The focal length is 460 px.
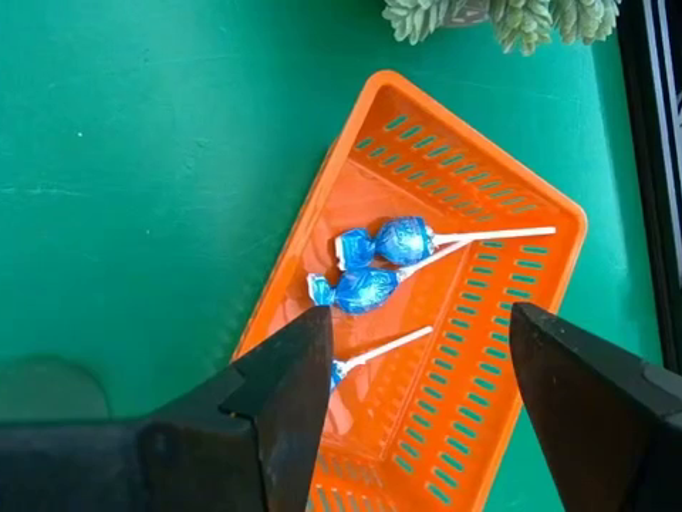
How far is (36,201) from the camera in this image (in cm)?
16.9

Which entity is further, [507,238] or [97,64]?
[507,238]

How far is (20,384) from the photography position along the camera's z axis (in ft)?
0.558

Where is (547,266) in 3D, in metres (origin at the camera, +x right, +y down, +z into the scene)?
(0.089, 0.005, 0.193)

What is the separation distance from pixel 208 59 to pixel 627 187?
0.253 m

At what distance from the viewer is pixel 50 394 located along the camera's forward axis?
0.569 feet

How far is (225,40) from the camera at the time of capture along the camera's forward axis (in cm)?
18.8

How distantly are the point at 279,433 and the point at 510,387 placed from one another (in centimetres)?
14.4

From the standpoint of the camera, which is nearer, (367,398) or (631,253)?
(367,398)

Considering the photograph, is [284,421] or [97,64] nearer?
[284,421]

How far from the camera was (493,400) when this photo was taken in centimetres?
19.0

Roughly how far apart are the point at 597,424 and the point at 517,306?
3.6 centimetres

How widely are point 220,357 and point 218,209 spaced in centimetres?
6.1

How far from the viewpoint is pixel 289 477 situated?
0.240 feet

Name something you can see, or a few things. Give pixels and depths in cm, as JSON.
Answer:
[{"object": "orange basket", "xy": [492, 384], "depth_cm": 19.4}]

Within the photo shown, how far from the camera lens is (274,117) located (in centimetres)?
19.7

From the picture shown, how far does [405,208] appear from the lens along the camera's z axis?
21.9cm

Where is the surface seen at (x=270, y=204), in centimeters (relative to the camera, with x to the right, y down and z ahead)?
(-2.9, -2.2, 19.9)
